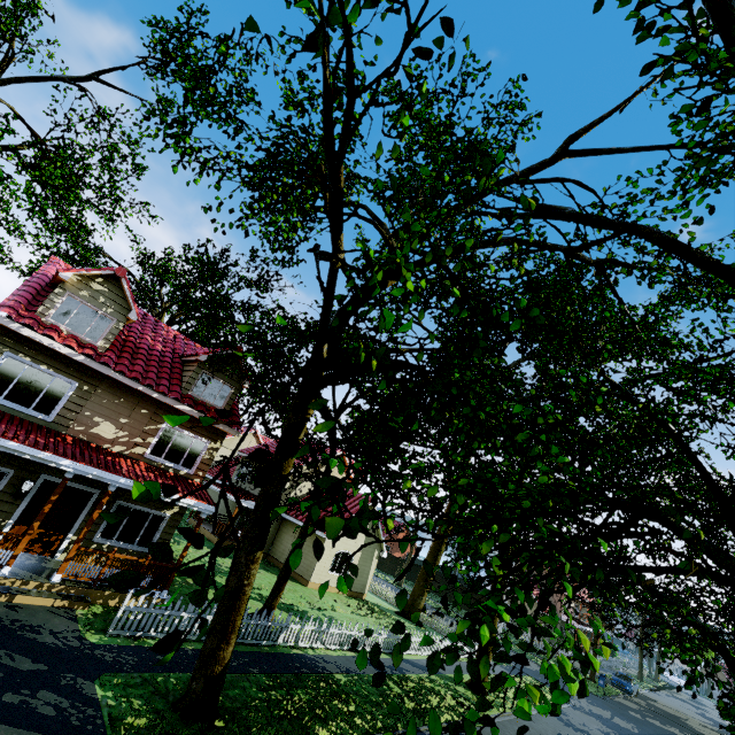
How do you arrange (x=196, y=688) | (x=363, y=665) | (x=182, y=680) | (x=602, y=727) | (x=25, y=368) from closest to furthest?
(x=363, y=665), (x=196, y=688), (x=182, y=680), (x=25, y=368), (x=602, y=727)

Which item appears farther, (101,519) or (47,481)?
(101,519)

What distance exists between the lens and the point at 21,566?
10.3m

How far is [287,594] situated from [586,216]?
71.8 feet

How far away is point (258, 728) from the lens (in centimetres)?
874

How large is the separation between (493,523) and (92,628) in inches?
470

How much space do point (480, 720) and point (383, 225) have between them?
14.2 metres

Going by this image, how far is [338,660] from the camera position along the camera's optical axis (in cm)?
1429

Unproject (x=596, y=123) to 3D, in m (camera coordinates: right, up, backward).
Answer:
(5.67, 6.04, -9.10)

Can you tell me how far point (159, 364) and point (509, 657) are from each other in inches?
594

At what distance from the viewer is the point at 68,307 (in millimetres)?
11984

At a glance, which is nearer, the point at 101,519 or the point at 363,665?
the point at 363,665

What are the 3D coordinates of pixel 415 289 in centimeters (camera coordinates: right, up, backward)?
(60, 98, -465)

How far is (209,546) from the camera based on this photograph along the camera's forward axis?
23656 mm

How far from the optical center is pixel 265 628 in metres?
13.0

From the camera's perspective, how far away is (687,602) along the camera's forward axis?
9.29m

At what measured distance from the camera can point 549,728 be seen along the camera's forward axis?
55.4 ft

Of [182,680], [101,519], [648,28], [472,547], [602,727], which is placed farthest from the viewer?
[602,727]

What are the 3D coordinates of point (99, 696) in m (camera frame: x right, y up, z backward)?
(-5.54, -6.80, -7.60)

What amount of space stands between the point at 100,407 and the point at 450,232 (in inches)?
508

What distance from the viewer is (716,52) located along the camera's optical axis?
6.93 m

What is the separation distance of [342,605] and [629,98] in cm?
2649

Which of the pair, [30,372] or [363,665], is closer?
[363,665]
